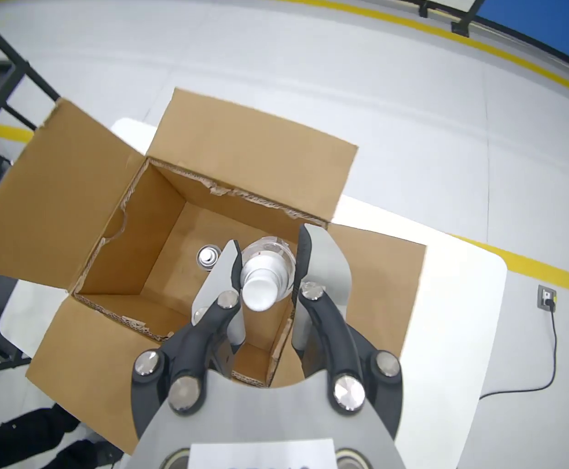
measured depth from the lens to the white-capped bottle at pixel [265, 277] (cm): 10.0
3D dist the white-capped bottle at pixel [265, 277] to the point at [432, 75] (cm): 190.4
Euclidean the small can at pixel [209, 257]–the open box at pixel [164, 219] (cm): 16.2
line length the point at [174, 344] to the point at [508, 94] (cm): 218.5
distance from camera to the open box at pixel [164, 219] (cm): 43.2
